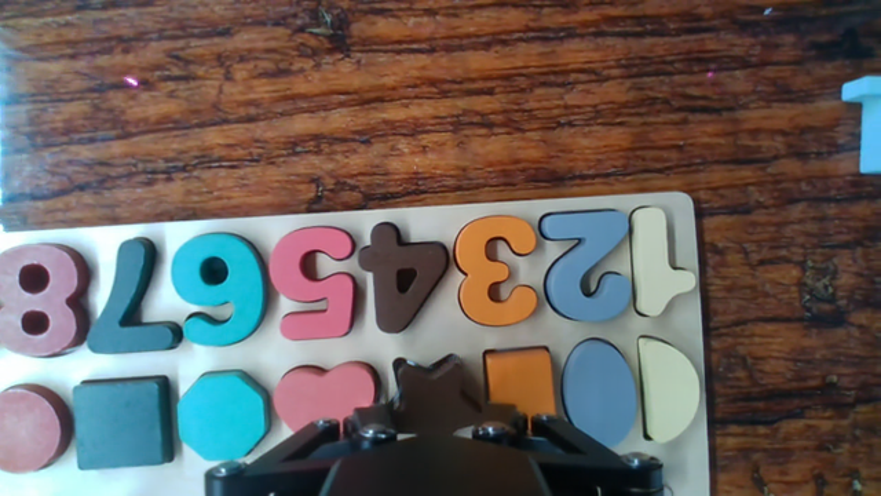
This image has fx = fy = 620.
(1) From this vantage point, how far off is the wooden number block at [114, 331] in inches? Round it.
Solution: 10 inches
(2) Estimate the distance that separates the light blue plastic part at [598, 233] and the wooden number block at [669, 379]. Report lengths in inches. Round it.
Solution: 3 inches
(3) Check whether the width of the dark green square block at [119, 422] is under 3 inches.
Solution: yep
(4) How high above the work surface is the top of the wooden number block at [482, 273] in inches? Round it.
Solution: 1 inch
